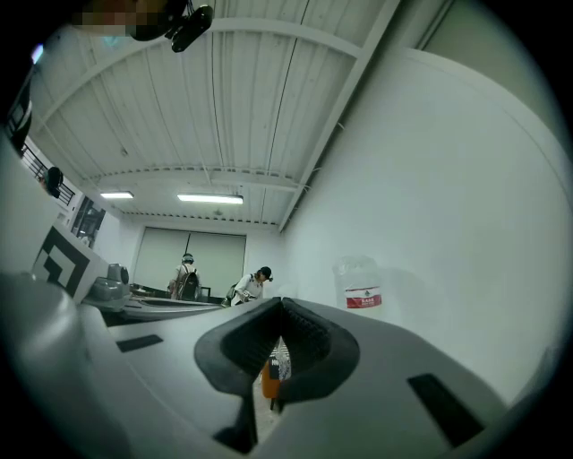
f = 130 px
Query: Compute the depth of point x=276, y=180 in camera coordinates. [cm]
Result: Approx. 210.8cm.
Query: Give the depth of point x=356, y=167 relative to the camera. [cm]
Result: Approx. 104.2cm.
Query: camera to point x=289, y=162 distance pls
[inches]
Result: Approx. 74.6in.
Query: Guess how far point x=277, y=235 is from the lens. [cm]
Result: Approx. 377.1cm.
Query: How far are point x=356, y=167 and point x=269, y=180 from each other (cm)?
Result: Approx. 139.1cm.
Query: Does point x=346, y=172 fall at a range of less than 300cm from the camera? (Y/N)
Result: Y.
